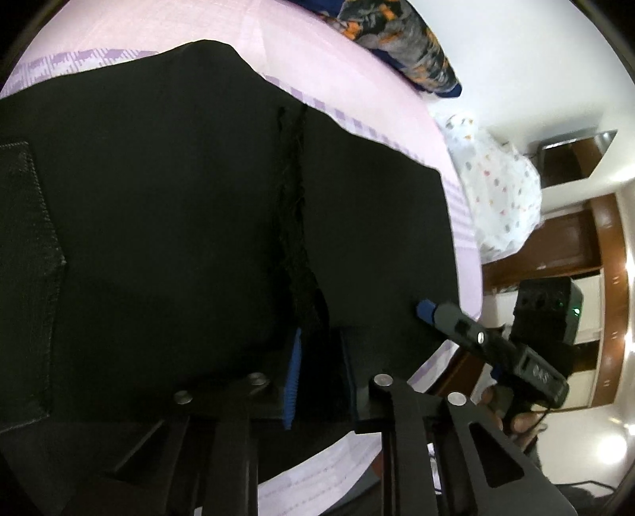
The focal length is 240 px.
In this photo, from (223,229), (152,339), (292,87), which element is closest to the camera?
(152,339)

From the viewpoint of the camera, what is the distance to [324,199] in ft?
0.475

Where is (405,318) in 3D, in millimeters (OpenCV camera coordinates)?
(70, 39, 183)

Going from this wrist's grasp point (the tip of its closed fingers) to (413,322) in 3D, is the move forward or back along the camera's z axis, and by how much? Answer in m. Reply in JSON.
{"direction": "forward", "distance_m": 0.059}

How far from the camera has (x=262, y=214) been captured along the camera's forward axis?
0.390ft

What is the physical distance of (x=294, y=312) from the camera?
0.397 feet

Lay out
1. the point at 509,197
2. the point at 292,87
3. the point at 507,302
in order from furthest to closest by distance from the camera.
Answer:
1. the point at 507,302
2. the point at 509,197
3. the point at 292,87

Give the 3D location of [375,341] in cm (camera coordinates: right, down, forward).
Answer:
(3.9, 4.9, 15.7)

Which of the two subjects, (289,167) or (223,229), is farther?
(289,167)

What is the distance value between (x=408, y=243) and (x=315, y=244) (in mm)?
103

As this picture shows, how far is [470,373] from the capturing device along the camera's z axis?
1.308 m

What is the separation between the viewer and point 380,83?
0.296 m

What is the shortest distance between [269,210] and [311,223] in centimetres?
2.6

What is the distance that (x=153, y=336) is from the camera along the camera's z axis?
78 mm

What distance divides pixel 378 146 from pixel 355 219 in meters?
0.087

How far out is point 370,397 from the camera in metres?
0.072

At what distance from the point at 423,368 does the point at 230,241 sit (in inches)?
8.58

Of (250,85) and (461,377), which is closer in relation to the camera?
(250,85)

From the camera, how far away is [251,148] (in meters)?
0.118

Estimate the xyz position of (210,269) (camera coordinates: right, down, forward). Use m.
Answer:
(-0.047, 0.001, 0.099)

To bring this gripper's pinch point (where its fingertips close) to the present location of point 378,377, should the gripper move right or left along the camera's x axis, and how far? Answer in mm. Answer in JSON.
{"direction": "right", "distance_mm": 21}

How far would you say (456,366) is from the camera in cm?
147.8

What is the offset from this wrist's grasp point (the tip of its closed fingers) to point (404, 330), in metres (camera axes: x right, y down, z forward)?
(0.068, 0.014, 0.048)

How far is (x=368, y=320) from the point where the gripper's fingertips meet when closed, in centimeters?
4.1

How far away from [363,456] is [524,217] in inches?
47.72

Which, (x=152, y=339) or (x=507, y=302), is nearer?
(x=152, y=339)

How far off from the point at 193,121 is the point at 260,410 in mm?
129
